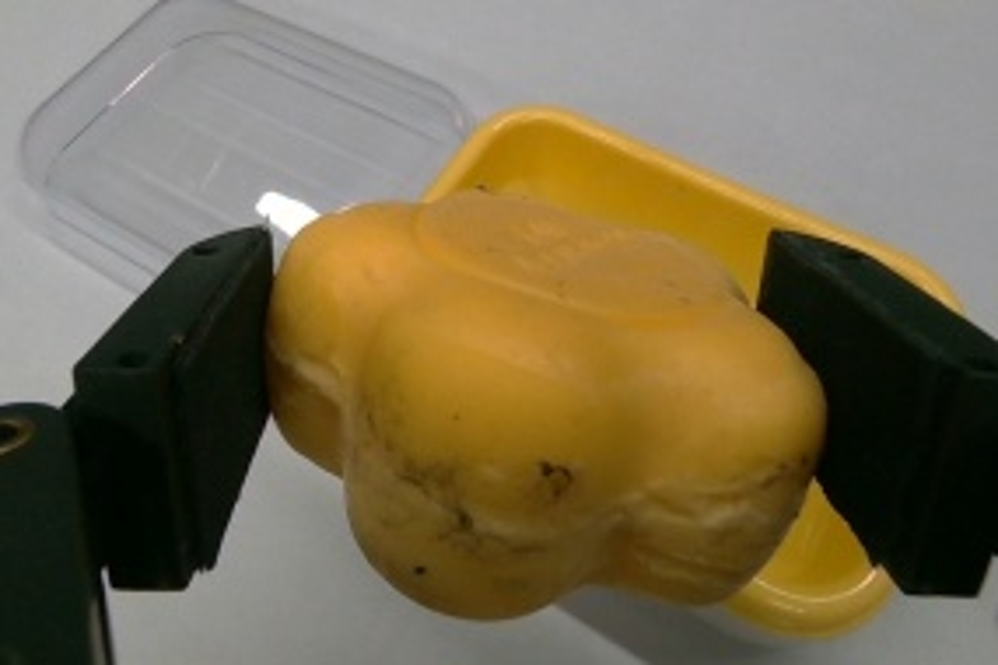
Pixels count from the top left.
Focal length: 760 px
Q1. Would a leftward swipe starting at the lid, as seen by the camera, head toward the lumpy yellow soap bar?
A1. No

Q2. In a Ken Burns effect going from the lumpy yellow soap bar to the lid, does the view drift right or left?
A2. Left

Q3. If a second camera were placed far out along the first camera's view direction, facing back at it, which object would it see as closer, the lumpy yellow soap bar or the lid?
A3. The lid

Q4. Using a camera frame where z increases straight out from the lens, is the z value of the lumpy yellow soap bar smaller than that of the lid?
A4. Yes

